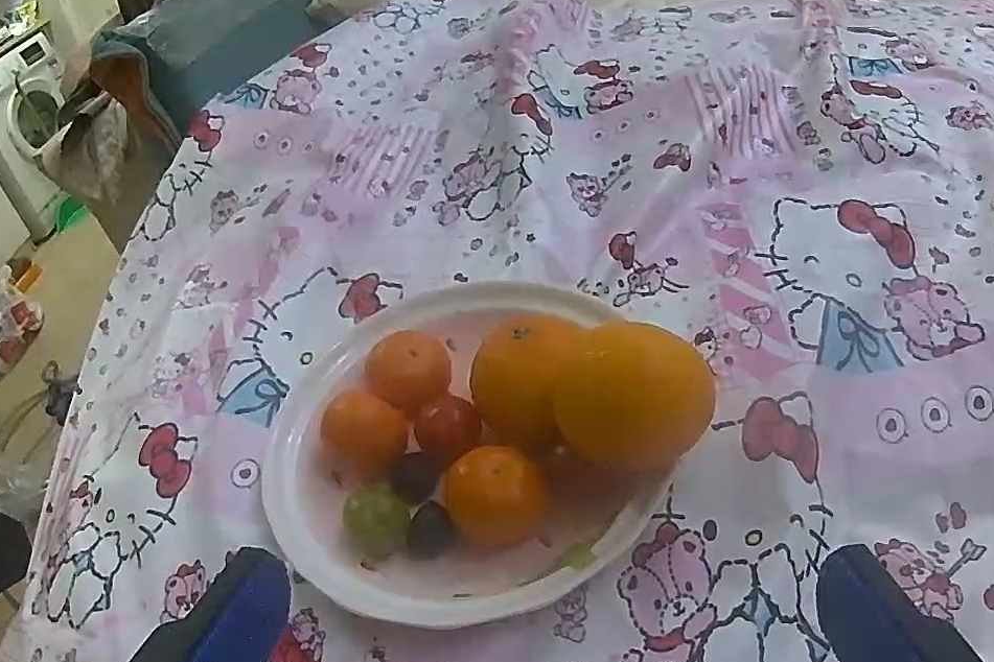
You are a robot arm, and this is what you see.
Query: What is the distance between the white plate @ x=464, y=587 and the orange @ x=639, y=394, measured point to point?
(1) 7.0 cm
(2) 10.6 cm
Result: (2)
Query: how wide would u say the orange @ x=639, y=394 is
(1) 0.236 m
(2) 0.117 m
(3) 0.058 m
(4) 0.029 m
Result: (3)
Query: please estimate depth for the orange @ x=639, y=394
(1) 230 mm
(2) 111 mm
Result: (1)
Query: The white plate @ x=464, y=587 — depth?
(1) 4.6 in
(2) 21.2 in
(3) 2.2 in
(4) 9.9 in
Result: (4)
